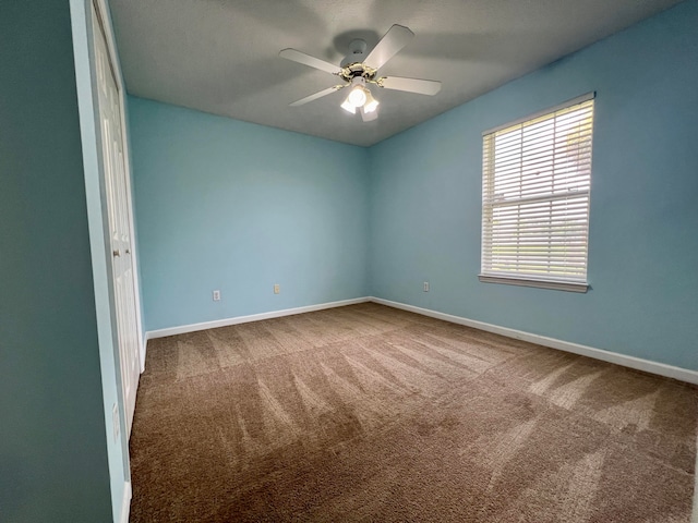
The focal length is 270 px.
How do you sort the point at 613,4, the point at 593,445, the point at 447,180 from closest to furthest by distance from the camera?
the point at 593,445, the point at 613,4, the point at 447,180

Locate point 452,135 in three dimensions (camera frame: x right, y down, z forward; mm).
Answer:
(1204, -1471, 3193)

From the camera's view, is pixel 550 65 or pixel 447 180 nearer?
pixel 550 65

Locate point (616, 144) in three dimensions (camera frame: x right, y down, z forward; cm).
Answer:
(202, -89, 207)

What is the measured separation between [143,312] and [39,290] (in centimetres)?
240

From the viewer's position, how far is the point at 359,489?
1.12 meters

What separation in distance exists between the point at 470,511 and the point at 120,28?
330cm

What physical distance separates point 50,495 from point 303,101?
260 centimetres

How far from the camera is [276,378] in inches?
80.5

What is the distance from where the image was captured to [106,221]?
1023 mm

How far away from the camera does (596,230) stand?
2191 mm

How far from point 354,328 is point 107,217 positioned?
8.35 feet

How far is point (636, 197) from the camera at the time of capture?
6.56 ft

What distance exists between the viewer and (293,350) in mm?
2562

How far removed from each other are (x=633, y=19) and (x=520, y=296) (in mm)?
2191

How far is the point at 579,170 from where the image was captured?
226 cm

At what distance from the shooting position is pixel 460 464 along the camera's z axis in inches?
48.4

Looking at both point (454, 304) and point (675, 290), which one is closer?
point (675, 290)

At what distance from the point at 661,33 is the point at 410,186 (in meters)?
2.35

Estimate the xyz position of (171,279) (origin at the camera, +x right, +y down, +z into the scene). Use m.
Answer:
(-1.94, 0.20, 2.99)

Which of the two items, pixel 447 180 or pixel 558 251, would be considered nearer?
pixel 558 251

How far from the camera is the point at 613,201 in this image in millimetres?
2100

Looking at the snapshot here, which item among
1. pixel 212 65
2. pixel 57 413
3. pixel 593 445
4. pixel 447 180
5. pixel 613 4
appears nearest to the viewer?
pixel 57 413
